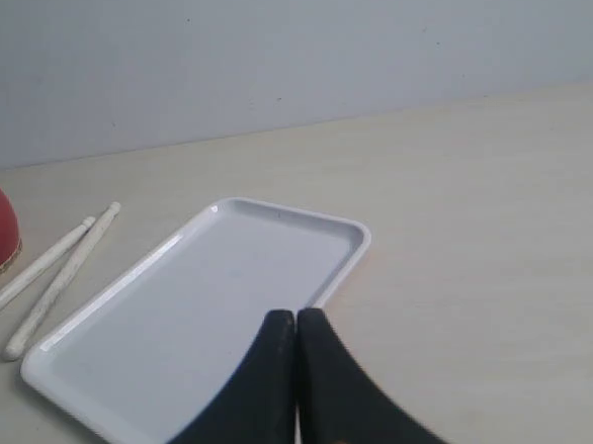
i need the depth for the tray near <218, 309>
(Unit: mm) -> about 406 mm
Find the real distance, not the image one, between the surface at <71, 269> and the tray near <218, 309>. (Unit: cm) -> about 18.1 cm
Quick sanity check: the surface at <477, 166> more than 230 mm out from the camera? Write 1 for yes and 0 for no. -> 1
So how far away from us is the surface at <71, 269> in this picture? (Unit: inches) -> about 19.4 in
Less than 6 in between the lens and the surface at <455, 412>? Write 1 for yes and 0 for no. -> 0
